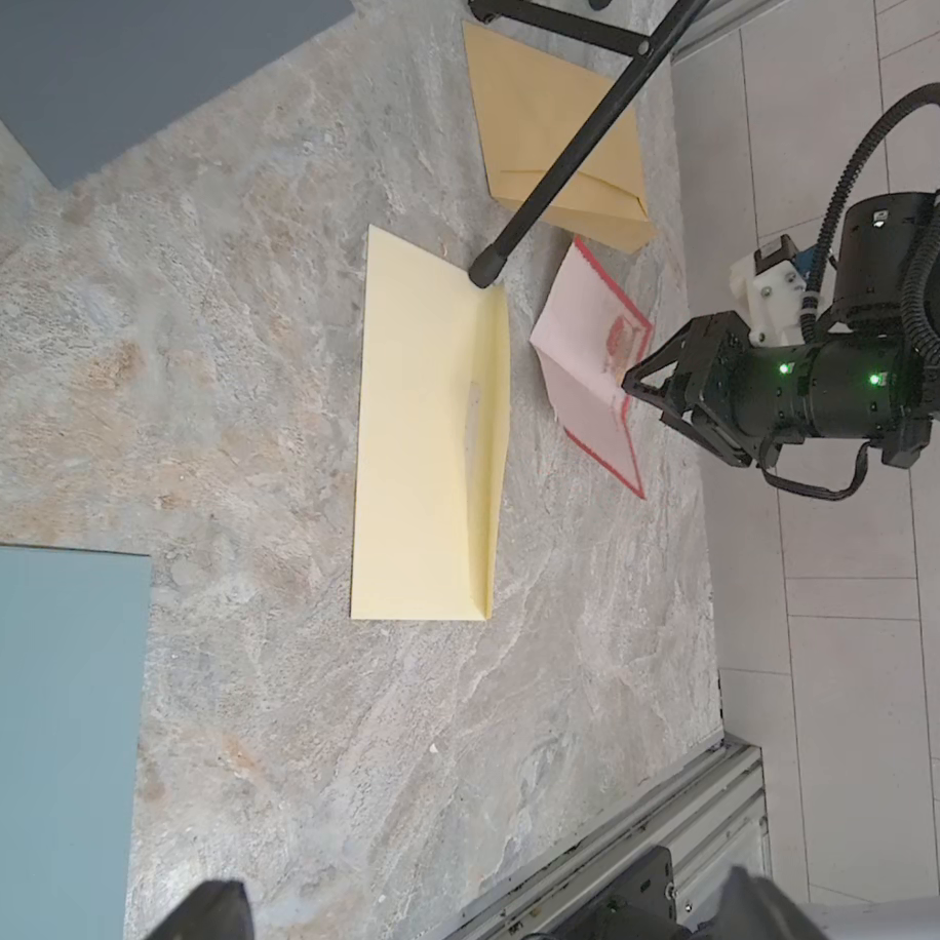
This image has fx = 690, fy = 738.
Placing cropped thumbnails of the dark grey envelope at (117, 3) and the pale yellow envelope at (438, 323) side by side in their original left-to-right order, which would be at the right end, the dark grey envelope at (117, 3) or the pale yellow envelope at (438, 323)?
The pale yellow envelope
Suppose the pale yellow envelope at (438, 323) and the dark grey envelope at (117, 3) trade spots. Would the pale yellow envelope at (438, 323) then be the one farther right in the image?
No
